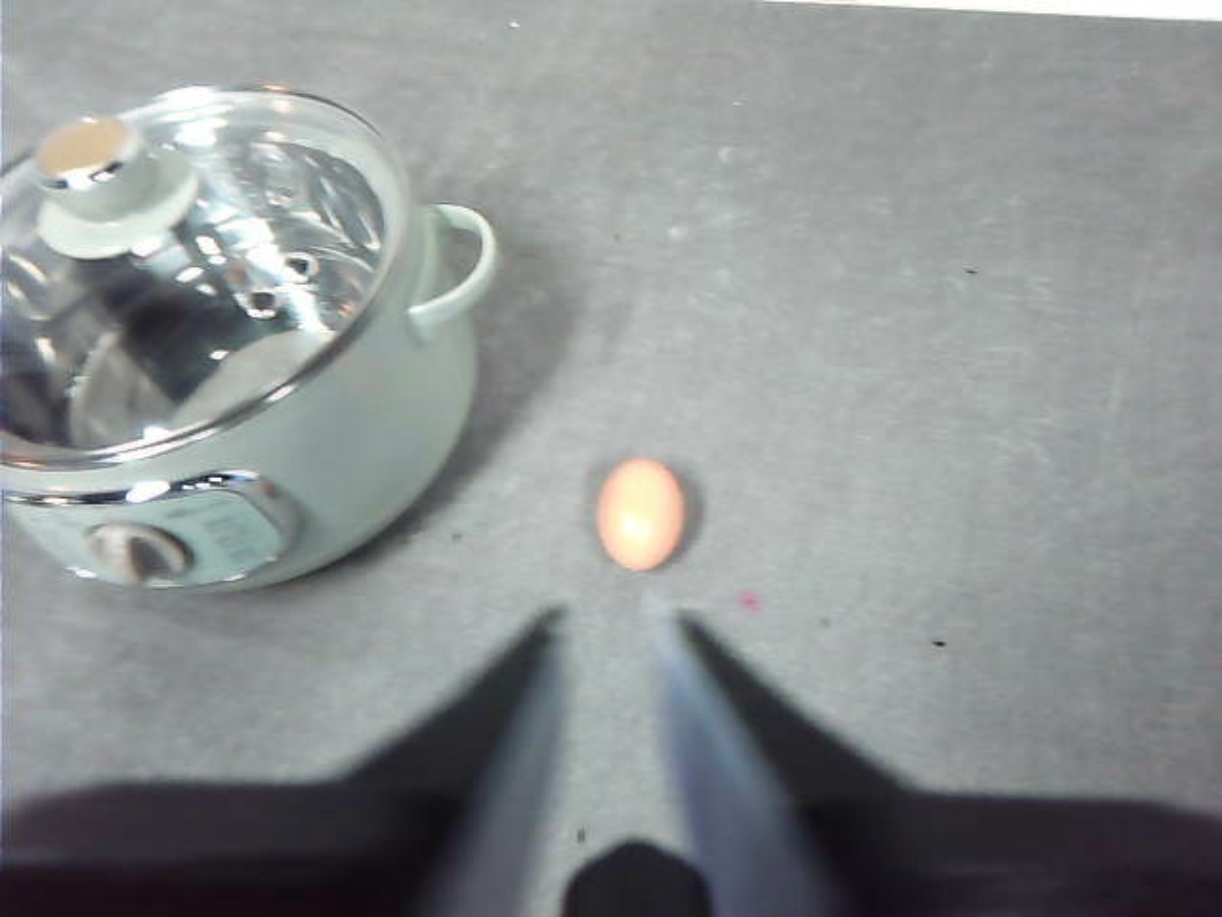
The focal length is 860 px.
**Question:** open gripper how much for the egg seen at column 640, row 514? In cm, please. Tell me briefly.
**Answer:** 4.4 cm wide.

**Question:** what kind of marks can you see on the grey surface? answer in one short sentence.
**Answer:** it has a few small dark specks, some pale scuffs and a little pink spot.

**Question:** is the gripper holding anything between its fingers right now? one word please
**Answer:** no

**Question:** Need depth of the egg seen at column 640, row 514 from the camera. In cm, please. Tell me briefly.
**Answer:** Around 41.6 cm.

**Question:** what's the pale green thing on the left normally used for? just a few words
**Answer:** cooking food

